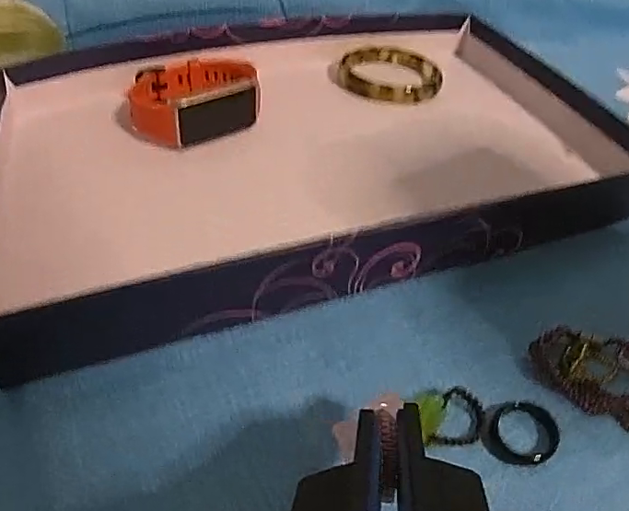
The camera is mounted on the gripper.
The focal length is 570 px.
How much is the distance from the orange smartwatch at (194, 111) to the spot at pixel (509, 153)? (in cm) 15.6 centimetres
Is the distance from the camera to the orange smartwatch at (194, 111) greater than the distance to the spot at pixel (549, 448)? Yep
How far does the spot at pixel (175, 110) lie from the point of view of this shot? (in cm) 23.8 centimetres
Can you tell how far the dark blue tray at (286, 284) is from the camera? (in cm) 17.8 centimetres
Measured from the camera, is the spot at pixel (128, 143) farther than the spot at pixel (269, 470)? Yep
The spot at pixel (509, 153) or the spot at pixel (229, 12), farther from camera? The spot at pixel (229, 12)
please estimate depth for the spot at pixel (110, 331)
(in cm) 16.1 centimetres
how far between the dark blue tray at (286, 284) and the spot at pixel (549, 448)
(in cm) 9.5 centimetres
